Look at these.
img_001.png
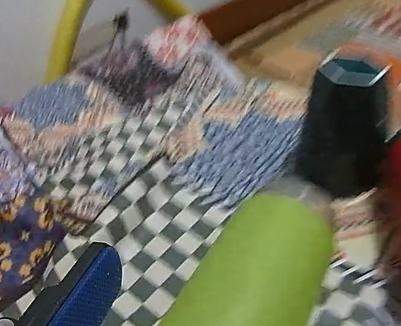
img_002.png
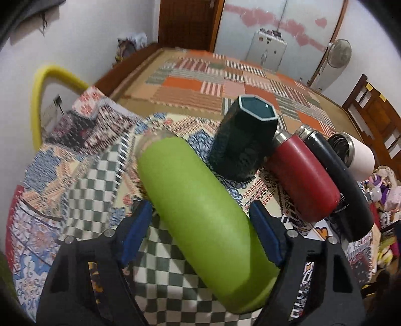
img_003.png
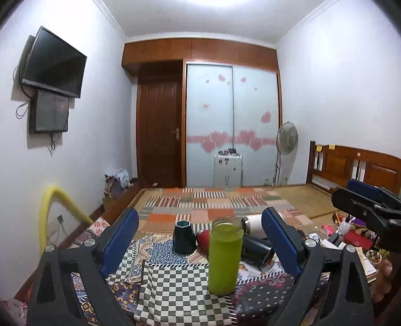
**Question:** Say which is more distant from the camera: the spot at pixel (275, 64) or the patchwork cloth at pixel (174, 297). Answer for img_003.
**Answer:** spot at pixel (275, 64)

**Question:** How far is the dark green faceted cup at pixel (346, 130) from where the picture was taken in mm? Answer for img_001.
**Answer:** 231

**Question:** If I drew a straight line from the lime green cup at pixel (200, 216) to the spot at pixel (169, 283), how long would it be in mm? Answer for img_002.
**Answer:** 86

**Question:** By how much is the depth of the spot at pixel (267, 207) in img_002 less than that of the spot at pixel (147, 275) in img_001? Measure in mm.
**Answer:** 58

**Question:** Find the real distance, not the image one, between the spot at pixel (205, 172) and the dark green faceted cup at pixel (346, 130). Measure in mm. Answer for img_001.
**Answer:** 113

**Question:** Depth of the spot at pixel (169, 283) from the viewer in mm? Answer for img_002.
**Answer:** 111

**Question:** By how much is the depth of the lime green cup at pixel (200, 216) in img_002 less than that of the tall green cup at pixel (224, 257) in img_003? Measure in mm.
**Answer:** 140

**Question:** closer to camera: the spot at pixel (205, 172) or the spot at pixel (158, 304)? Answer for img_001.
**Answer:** spot at pixel (158, 304)

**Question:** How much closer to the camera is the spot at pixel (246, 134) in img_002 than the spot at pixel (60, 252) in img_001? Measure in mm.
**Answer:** 79

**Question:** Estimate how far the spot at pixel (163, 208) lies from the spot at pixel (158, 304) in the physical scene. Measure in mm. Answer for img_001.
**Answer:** 76

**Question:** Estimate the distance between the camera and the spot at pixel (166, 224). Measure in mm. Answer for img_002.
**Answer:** 117

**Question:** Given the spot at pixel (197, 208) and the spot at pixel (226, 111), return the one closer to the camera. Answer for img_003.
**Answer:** spot at pixel (197, 208)

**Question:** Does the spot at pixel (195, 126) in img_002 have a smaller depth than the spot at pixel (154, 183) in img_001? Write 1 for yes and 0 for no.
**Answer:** 1

